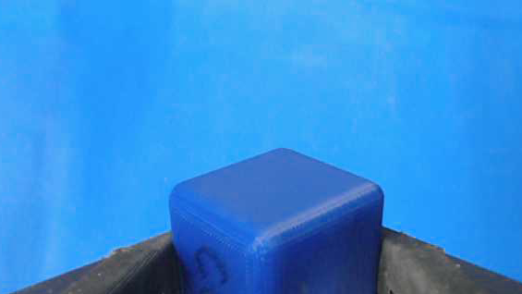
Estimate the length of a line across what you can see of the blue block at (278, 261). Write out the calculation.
Real span ≈ 4.8 cm
Edges: (183, 275), (379, 248)
Apparent span = sqrt((379 - 183)^2 + (275 - 248)^2) = 198 px
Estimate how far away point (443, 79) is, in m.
0.46
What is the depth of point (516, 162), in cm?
44.6
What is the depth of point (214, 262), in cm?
13.4
